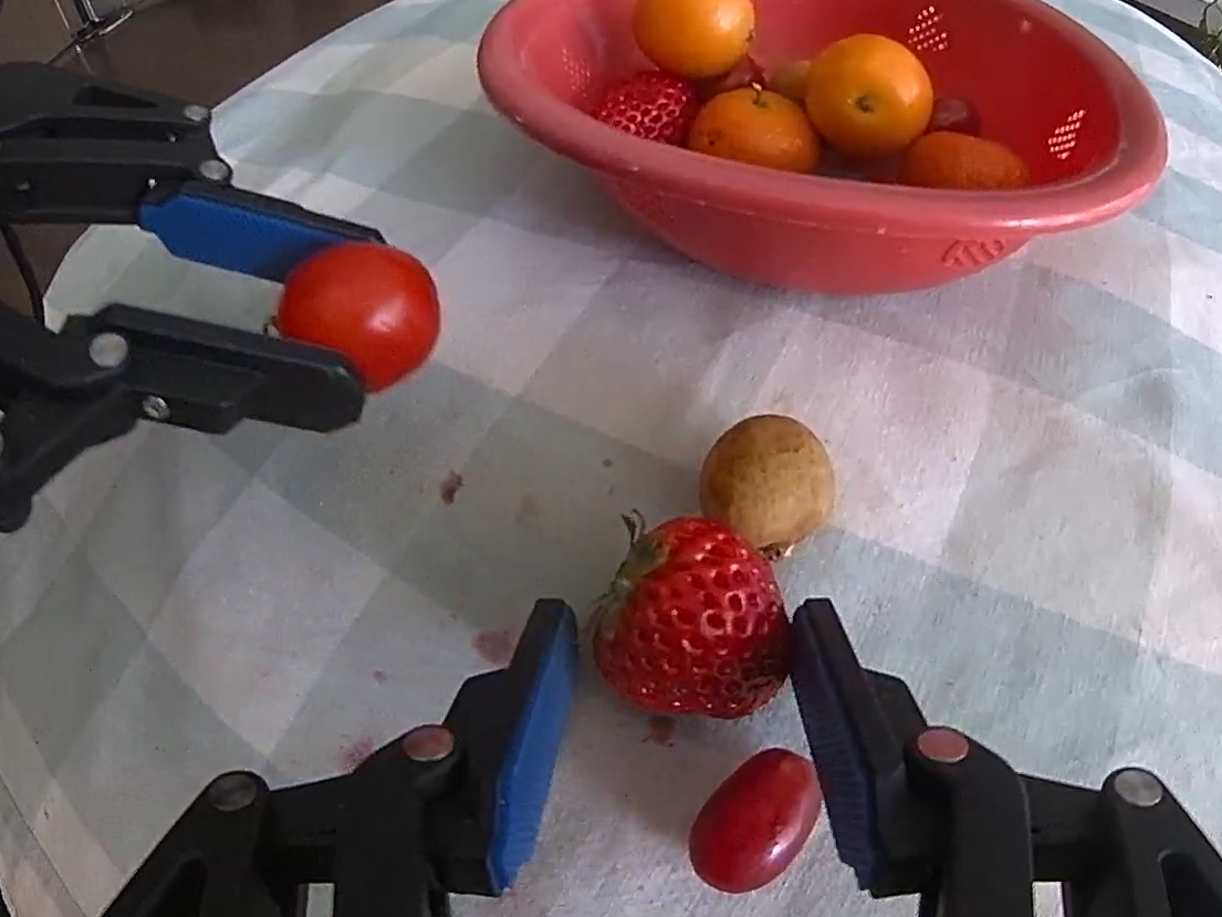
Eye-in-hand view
The tomato near (358, 312) is how far from the camera, in centimetres? Leave out the unit.
=> 11.2
Would the strawberry near (692, 618) go between two walls 1.7 cm apart? (Y/N)
=> N
Can you tell how far the brown round fruit near (766, 481) is from the camera, in centimetres? Leave out the unit.
=> 12.4
How far apart, point to point, are the brown round fruit near (766, 481) and the small red oval fruit near (751, 819), in centimetres? Leave out the unit.
=> 6.0
